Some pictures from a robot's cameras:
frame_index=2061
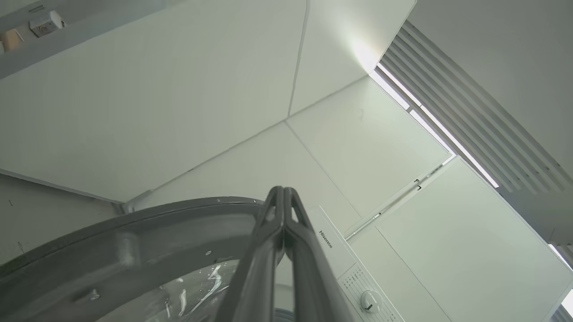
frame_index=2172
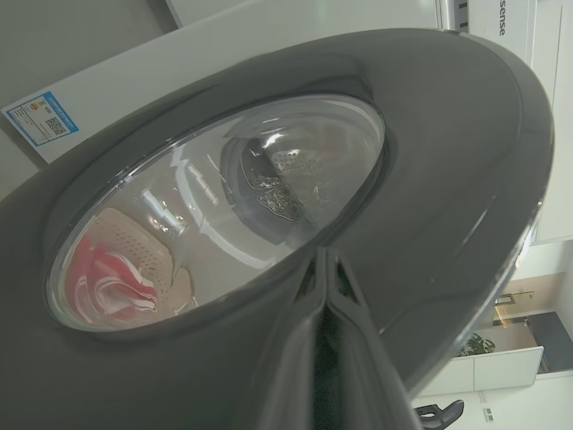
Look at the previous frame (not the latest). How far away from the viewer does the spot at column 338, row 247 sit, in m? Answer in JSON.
{"estimate_m": 0.596}

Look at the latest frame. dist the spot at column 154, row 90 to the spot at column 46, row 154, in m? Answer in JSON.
{"estimate_m": 0.195}

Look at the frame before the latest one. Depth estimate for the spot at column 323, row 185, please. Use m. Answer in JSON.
{"estimate_m": 1.073}

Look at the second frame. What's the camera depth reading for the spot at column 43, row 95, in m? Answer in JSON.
{"estimate_m": 0.448}

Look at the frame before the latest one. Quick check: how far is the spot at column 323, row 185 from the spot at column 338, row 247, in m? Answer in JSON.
{"estimate_m": 0.499}

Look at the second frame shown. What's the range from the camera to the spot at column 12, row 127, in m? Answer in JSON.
{"estimate_m": 0.470}

